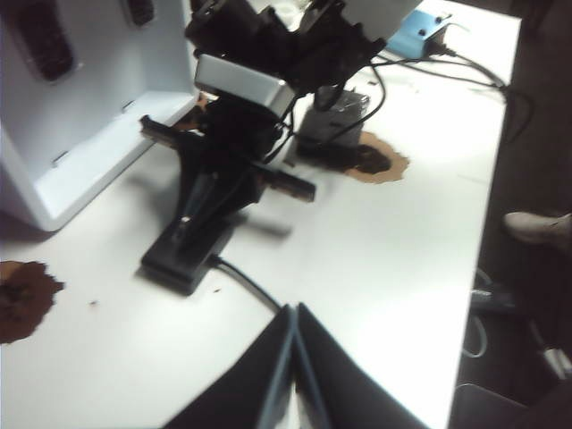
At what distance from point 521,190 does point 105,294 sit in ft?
4.761

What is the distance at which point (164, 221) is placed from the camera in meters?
0.392

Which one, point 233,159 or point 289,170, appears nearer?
point 233,159

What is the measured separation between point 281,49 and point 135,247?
0.720ft

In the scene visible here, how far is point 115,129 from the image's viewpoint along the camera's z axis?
0.440m

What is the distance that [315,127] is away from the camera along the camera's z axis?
0.460 meters

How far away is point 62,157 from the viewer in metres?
0.408

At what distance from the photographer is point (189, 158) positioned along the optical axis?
0.348 metres

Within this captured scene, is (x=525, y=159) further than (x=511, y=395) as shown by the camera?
Yes

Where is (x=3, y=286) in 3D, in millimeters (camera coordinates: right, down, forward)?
(-250, 61, 350)

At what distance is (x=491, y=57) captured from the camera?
643 millimetres

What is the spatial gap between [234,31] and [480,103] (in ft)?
1.236

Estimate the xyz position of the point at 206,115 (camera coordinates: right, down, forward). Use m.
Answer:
(-0.075, -0.086, 0.348)

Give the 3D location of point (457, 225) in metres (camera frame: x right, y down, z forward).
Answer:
(0.166, 0.010, 0.414)

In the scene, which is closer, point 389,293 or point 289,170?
point 389,293

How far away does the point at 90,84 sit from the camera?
40.8 centimetres

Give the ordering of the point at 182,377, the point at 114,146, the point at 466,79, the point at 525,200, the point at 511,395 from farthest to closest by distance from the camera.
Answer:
the point at 525,200 > the point at 511,395 > the point at 466,79 > the point at 114,146 > the point at 182,377

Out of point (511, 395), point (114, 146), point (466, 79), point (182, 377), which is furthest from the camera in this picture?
point (511, 395)

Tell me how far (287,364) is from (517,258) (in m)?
1.343

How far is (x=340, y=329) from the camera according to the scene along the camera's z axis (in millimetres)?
332

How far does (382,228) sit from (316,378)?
341 mm

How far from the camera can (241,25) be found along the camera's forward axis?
1.077 ft

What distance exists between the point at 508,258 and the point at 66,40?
1.254 metres
